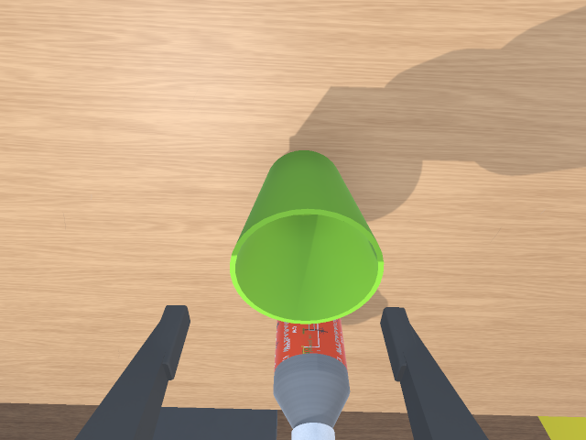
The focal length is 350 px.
How far from the bottle at pixel 310,377 is the cup at pixel 306,247?
[A] 30 millimetres
[B] 52 millimetres
[C] 92 millimetres
[D] 161 millimetres

[C] 92 millimetres

Depth estimate for the cup at pixel 306,247, please.
[A] 256 millimetres
[B] 489 millimetres
[C] 932 millimetres
[D] 1777 millimetres

[A] 256 millimetres

how far between the point at 56,296 and the point at 252,420
[A] 484 millimetres
[B] 1842 millimetres
[C] 945 millimetres

[B] 1842 millimetres

Please tell me whether the bottle at pixel 310,377 or the point at 252,420 is farther from the camera.
[A] the point at 252,420
[B] the bottle at pixel 310,377

[A] the point at 252,420

